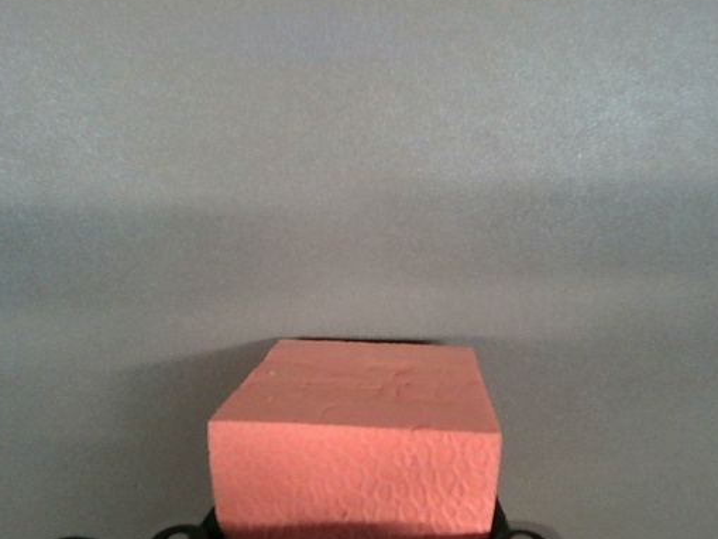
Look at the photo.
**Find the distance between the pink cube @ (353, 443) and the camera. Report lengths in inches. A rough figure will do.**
4 inches

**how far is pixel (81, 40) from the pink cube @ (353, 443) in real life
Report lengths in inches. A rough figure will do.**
5 inches

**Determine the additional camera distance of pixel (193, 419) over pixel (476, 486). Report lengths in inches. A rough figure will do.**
3 inches

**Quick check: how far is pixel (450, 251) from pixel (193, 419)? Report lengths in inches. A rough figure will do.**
4 inches

